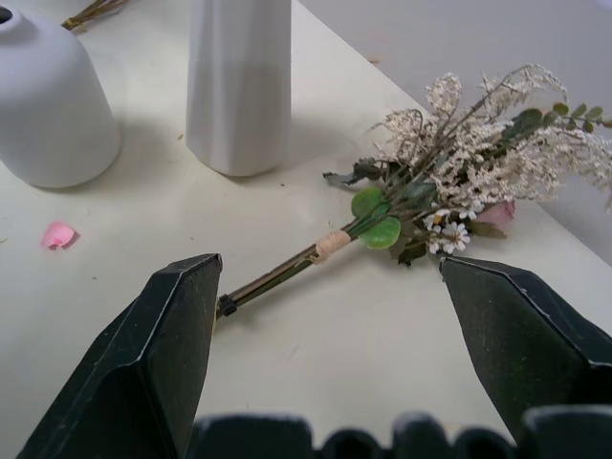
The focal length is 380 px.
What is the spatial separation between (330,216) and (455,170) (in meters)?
0.091

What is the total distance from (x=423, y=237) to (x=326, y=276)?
0.074m

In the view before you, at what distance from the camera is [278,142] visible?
10.66 inches

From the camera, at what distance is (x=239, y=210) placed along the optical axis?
0.267 metres

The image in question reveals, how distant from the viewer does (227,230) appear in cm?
25.7

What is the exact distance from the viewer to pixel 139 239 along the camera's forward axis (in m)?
0.245

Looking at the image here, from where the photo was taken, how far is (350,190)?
0.969 feet

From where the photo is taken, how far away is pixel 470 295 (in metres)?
0.089

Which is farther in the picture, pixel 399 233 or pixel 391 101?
pixel 391 101

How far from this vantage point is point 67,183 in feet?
0.814

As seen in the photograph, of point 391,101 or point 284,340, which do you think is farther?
point 391,101

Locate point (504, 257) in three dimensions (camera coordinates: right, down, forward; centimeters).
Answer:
(15.5, 2.2, 28.3)

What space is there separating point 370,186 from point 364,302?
0.098 m

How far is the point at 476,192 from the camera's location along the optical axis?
0.251 m

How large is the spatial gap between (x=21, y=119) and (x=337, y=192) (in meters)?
0.203

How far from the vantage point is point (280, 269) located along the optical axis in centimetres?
23.7

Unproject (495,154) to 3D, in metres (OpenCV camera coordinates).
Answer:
(0.128, -0.049, 0.245)

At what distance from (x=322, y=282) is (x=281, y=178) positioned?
0.090 m

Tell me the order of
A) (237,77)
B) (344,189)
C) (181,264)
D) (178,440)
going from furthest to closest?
(344,189)
(237,77)
(181,264)
(178,440)

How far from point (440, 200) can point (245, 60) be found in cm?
15.1

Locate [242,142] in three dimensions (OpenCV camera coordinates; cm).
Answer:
(-4.0, -5.9, 25.7)

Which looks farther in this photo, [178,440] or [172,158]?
[172,158]

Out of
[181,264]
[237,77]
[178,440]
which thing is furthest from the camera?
[237,77]
